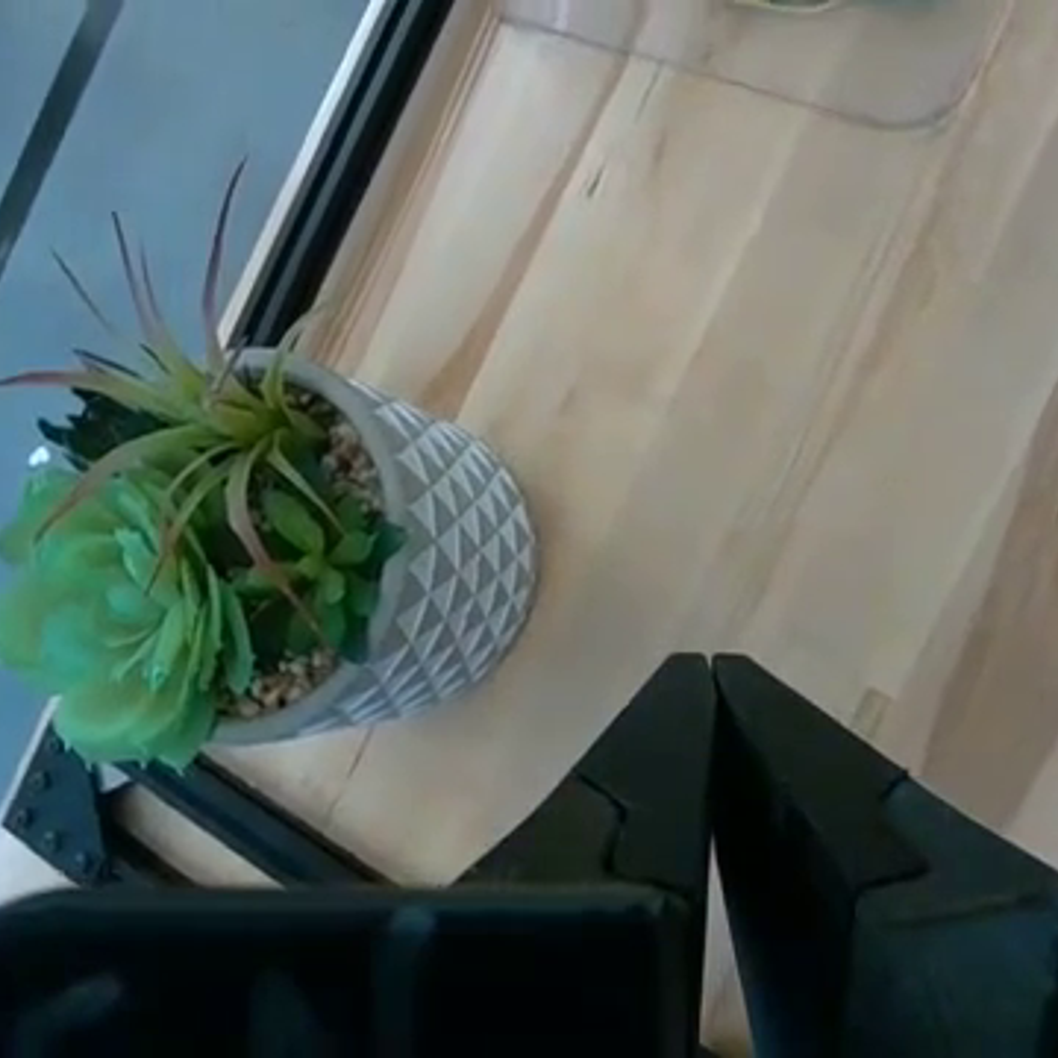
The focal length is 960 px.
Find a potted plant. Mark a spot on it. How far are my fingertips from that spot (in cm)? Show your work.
Where the fingertips would meet: at (724, 704), depth ≈ 11.0 cm
Potted plant: at (227, 645), depth ≈ 28.6 cm
Forward = object depth − fingertip depth = 28.6 − 11.0 = 17.6 cm
Right of the fingertips ≈ -13.3 cm
Down from the fingertips ≈ 1.3 cm
Straight-line distance = √(forward² + right² + down²) = √(17.6² + (-13.3)² + 1.3²) = 22.1 cm
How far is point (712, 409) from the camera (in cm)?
39.9
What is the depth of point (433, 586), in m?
0.313
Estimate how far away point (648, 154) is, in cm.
41.7
